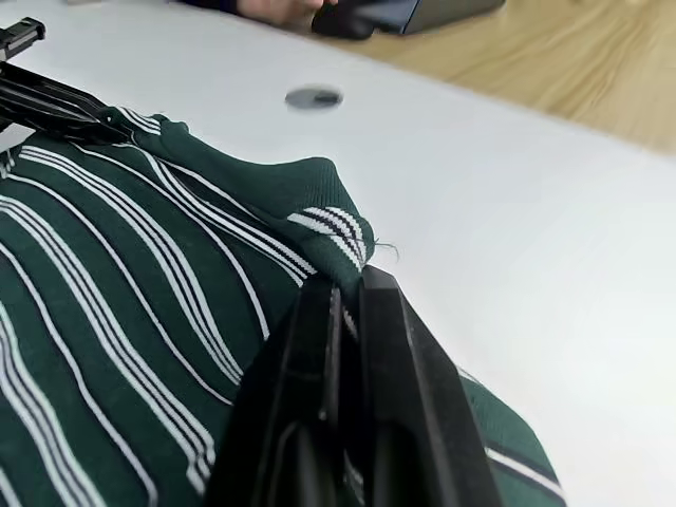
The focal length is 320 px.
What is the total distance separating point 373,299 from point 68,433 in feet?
0.515

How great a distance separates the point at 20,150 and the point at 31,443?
0.178 meters

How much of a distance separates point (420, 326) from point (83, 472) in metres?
0.153

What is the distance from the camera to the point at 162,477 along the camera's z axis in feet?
0.415

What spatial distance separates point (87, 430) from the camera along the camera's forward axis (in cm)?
13.9

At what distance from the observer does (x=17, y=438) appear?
0.137m

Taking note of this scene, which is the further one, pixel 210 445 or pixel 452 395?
pixel 210 445

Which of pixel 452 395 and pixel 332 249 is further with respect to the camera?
pixel 332 249

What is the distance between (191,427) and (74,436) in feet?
0.168

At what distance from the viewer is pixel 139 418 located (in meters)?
0.141

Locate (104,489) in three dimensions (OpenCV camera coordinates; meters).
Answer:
(-0.093, 0.087, 0.125)

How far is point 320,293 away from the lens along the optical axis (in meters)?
0.075

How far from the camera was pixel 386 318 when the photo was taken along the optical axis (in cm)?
6.8

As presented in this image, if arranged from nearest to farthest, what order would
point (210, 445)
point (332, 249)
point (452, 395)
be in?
point (452, 395) → point (332, 249) → point (210, 445)

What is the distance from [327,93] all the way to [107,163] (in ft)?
0.705

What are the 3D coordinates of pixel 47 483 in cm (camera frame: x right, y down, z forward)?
(-11.8, 8.6, 12.6)

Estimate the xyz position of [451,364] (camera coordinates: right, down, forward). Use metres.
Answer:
(0.022, 0.019, 0.063)

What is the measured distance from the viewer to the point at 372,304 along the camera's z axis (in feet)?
0.229

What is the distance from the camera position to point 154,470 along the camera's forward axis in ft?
0.422

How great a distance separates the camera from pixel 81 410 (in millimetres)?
144

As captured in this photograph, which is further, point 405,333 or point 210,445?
point 210,445

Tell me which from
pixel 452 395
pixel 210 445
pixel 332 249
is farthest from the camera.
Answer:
pixel 210 445

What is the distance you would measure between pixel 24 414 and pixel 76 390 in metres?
0.024
